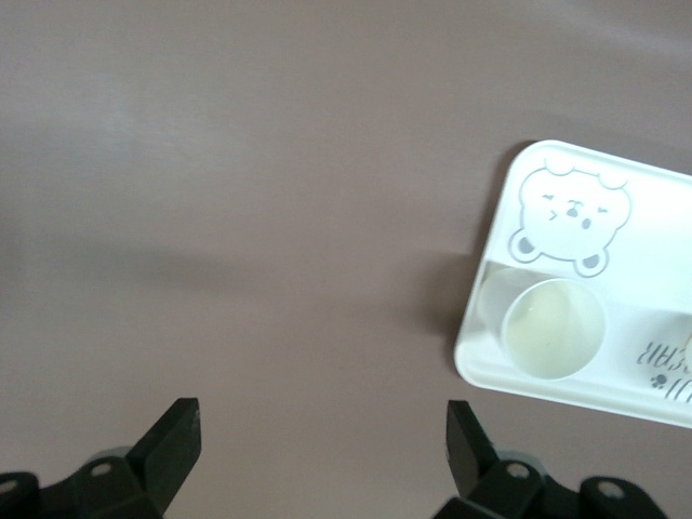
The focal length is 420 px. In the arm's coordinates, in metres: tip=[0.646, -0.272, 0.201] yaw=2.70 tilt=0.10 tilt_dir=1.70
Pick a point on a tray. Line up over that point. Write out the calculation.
Tray: at (623, 211)
Where the gripper would land: (324, 295)
Offset right in the image ≈ 0.260 m
Offset up in the image ≈ 0.068 m
Image right, in the arm's axes = (cos(yaw), sin(yaw)) = (cos(2.70), sin(2.70)) = (-0.904, 0.427)
Image up, in the arm's axes = (-sin(yaw), cos(yaw)) = (-0.427, -0.904)
Move = offset right * image right + offset up * image up = 0.260 * (-0.904, 0.427) + 0.068 * (-0.427, -0.904) = (-0.264, 0.050) m
Goal = tip + move = (0.646, -0.272) + (-0.264, 0.050) = (0.382, -0.222) m
Distance to move = sqrt((-0.264)^2 + 0.050^2) = 0.269 m
Lined up already (within 0.02 m)? 0.269 >= 0.02, so no
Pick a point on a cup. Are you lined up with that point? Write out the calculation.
Cup: at (546, 319)
Where the gripper would land: (324, 295)
Offset right in the image ≈ 0.198 m
Offset up in the image ≈ -0.027 m
Image right, in the arm's axes = (cos(yaw), sin(yaw)) = (cos(2.70), sin(2.70)) = (-0.904, 0.427)
Image up, in the arm's axes = (-sin(yaw), cos(yaw)) = (-0.427, -0.904)
Move = offset right * image right + offset up * image up = 0.198 * (-0.904, 0.427) + (-0.027) * (-0.427, -0.904) = (-0.167, 0.109) m
Goal = tip + move = (0.646, -0.272) + (-0.167, 0.109) = (0.479, -0.163) m
Distance to move = sqrt((-0.167)^2 + 0.109^2) = 0.199 m
Lined up (within 0.02 m)? 0.199 >= 0.02, so no
